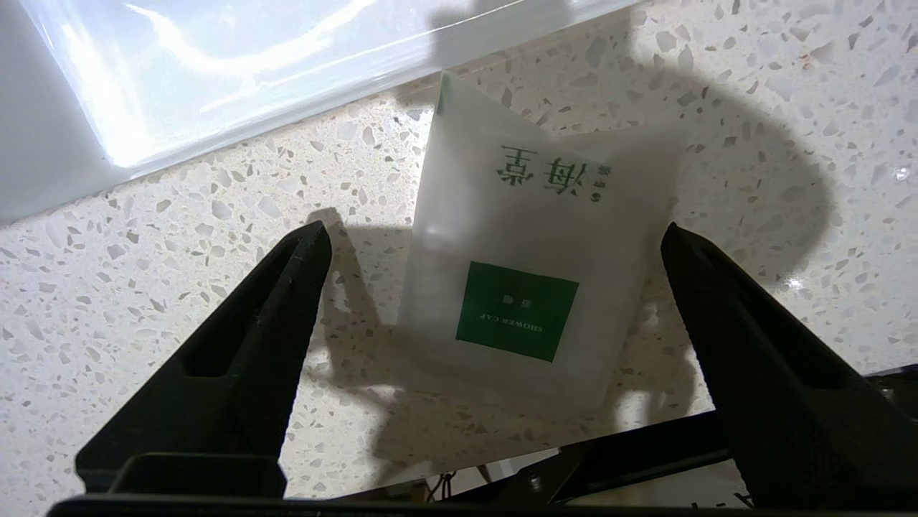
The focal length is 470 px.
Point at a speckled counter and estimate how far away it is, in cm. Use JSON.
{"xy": [144, 287], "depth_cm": 14.5}
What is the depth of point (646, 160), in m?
0.125
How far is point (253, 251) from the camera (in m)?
0.139
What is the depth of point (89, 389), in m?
0.159
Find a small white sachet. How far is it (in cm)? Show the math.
Location: (531, 273)
Opposite edges: (413, 227), (643, 280)
Size in pixels = √((643 - 413)² + (280 - 227)²) = 236 px
Actual size ≈ 6.8 cm
Distance from the camera = focal length · actual size / size in pixels = 470 · 6.8 / 236 = 13.5 cm
